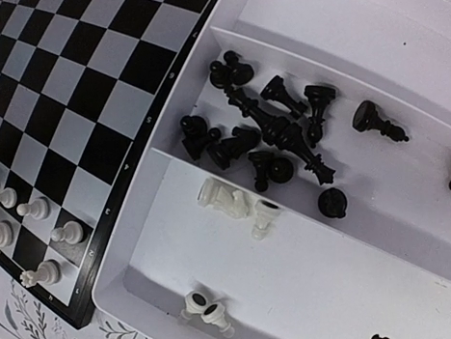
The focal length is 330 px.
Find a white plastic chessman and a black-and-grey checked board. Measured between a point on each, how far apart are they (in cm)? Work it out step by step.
White plastic chessman: at (226, 199), depth ≈ 19.6 cm
Black-and-grey checked board: at (74, 49), depth ≈ 20.7 cm
Offset across the image ≈ 16.0 cm
Depth offset = 20.7 - 19.6 = 1.1 cm
Total distance = √(offset across the image² + depth offset²) = √(16.0² + 1.1²) = 16.0 cm
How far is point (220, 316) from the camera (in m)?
0.192
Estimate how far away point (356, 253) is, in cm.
19.4
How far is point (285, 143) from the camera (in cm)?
18.7
